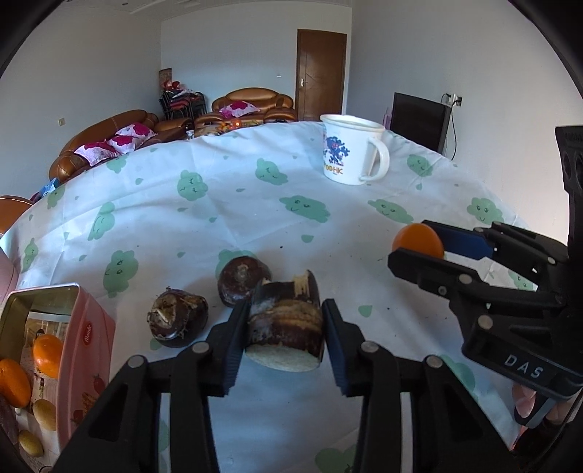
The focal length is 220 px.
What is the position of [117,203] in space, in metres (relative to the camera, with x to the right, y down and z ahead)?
(-0.243, -0.066, 0.251)

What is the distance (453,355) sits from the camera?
12.2 cm

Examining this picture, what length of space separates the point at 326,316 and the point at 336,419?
2.69 inches

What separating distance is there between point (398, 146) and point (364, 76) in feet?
11.043

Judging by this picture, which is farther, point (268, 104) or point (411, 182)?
point (268, 104)

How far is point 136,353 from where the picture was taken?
12.2 cm

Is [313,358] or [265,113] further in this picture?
[265,113]

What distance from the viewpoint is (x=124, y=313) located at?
0.476 feet

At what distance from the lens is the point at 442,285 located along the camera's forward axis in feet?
0.286

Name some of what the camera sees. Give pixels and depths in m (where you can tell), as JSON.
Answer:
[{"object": "pink tin", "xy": [87, 349]}, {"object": "brown door", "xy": [321, 75], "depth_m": 3.079}]

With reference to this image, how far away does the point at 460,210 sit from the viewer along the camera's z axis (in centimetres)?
25.7

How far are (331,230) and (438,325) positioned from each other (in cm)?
14.3

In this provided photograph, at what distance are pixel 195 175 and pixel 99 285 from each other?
212 mm

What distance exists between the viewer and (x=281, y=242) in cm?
21.3

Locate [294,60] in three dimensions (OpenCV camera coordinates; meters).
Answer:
(0.170, -3.325, 2.890)

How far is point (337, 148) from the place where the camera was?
0.943 ft

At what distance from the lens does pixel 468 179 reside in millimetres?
268

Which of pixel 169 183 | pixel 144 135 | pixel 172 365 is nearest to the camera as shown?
pixel 172 365
